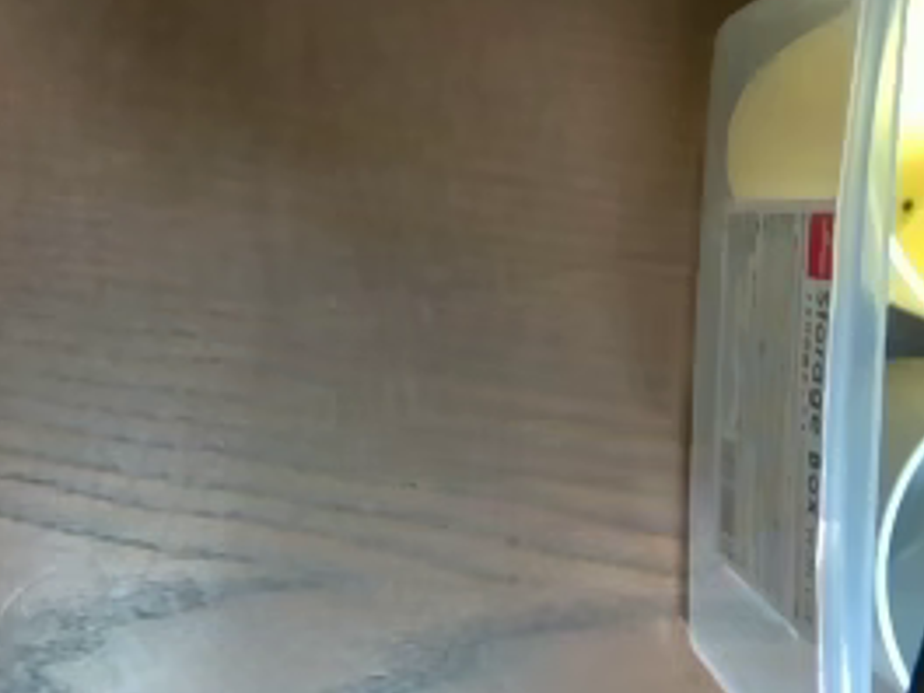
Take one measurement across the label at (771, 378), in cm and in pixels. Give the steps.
True span ≈ 8.4 cm
Edges: (762, 598), (779, 210)
Apparent span = sqrt((779 - 762)^2 + (598 - 210)^2) = 388 px
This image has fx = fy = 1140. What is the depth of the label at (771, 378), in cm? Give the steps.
Depth = focal length * true span / apparent span = 1140 * 8.4 / 388 = 24.7 cm
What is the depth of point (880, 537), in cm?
19.0
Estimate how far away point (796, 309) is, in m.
0.220
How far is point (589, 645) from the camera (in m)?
0.286
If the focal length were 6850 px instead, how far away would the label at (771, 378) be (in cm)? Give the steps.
Depth = focal length * true span / apparent span = 6850 * 8.4 / 388 = 148.3 cm
